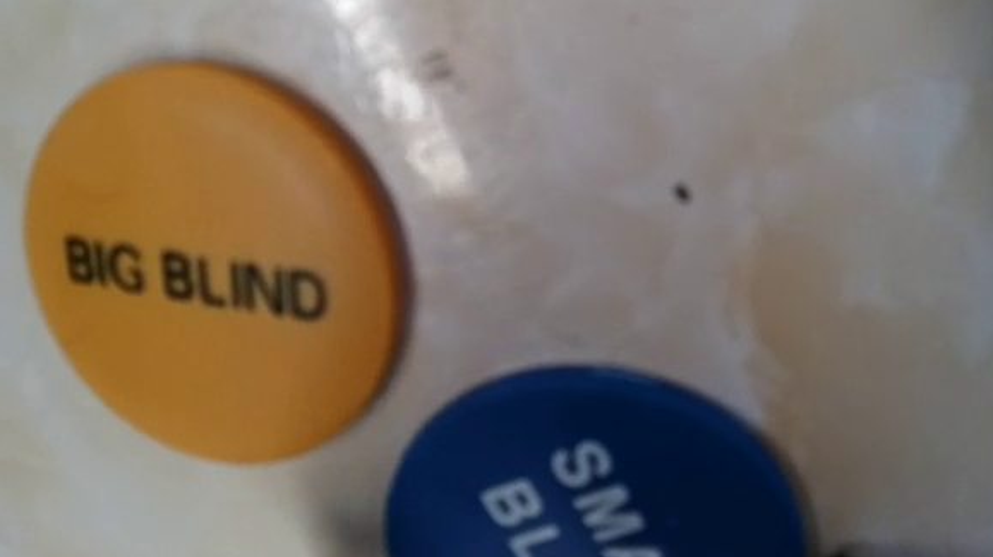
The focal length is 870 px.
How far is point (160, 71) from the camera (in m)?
0.089
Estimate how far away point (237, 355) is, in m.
0.095
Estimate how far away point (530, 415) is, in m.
0.091
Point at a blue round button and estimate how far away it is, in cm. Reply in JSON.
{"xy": [559, 468], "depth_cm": 9.1}
